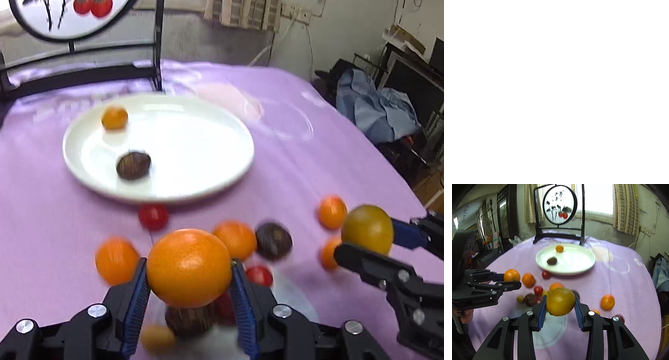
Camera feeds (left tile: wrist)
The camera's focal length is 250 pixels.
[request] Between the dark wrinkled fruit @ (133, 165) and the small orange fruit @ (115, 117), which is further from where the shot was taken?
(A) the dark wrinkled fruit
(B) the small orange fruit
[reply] B
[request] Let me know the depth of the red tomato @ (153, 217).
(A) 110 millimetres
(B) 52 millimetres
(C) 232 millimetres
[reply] C
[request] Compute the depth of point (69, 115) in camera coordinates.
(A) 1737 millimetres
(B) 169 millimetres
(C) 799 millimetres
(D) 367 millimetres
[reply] D
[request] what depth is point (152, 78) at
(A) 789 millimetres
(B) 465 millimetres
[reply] B
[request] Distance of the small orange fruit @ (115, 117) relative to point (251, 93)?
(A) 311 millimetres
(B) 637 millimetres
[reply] A
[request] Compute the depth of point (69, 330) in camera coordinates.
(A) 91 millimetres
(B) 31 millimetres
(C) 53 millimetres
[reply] C
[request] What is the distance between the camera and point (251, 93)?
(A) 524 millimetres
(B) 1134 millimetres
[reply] A
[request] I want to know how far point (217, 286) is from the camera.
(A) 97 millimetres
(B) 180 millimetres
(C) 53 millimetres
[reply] A
